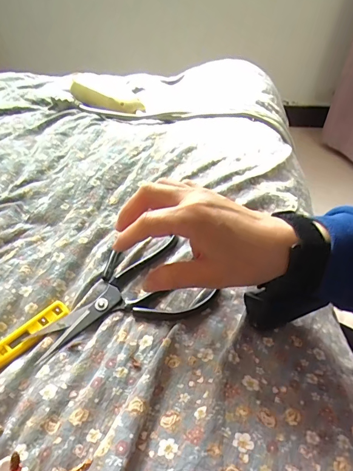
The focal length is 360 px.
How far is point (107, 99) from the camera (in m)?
0.578
